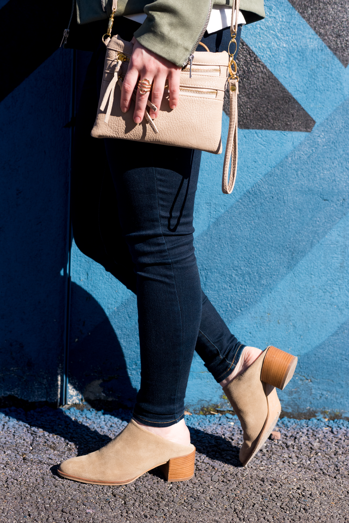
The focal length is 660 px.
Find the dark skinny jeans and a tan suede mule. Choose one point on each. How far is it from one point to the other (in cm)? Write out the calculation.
Dark skinny jeans: at (150, 247), depth ≈ 119.1 cm
Tan suede mule: at (131, 459), depth ≈ 125.1 cm
Difference in the image plane ≈ 40.2 cm
Depth difference = 125.1 - 119.1 = 6.0 cm
Straight-line distance = sqrt(difference in the image plane^2 + depth difference^2) = sqrt(40.2^2 + 6.0^2) = 40.6 cm
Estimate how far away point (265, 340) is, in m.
1.587
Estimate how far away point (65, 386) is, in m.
1.563
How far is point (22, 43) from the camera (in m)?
1.463
